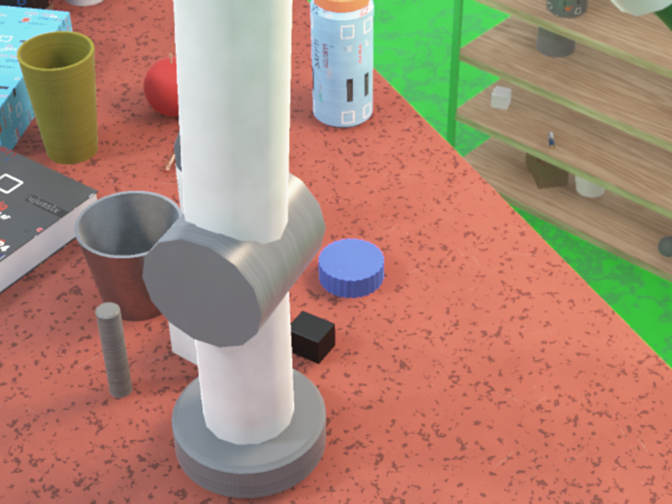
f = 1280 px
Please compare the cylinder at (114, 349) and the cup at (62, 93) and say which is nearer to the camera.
The closer one is the cylinder.
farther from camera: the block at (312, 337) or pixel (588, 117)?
Pixel (588, 117) is further away.
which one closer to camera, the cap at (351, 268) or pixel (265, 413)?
The nearer one is pixel (265, 413).
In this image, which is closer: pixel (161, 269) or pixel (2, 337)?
Pixel (161, 269) sits closer.
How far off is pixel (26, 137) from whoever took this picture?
Somewhere near 51.3 inches.
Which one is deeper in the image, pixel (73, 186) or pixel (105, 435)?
Pixel (73, 186), by depth.
